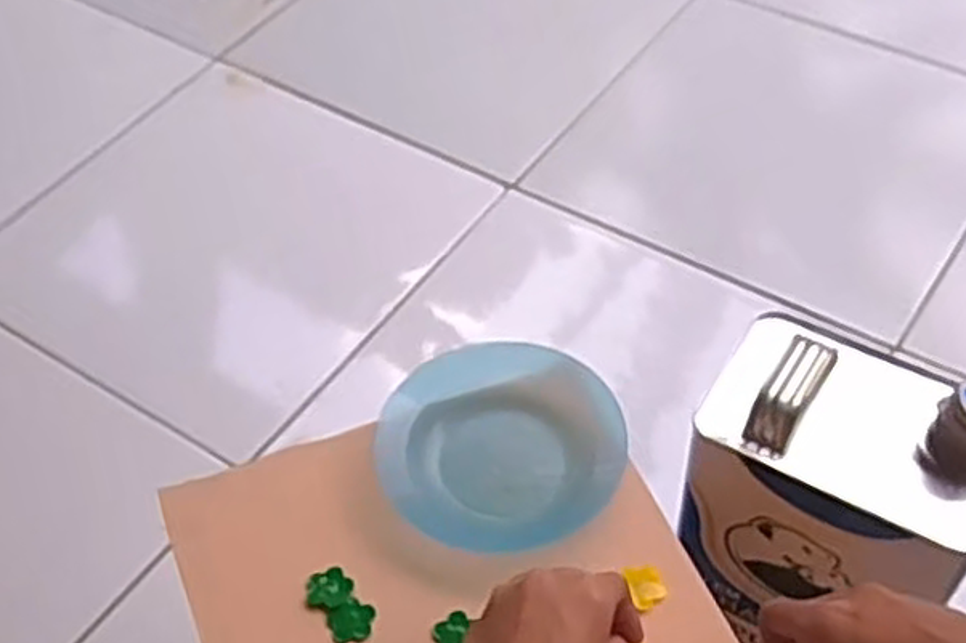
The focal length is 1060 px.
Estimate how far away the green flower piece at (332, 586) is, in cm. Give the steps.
Opposite edges: (305, 588), (354, 588)
Physical size ≈ 2.5 cm
Size in the image = 354 - 305 = 49 px
Depth = focal length · physical size / size in the image = 1060 · 2.5 / 49 = 54.1 cm
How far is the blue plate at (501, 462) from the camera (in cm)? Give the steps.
Opposite edges: (372, 449), (628, 449)
Physical size ≈ 13.8 cm
Size in the image = 628 - 372 = 256 px
Depth = focal length · physical size / size in the image = 1060 · 13.8 / 256 = 57.1 cm
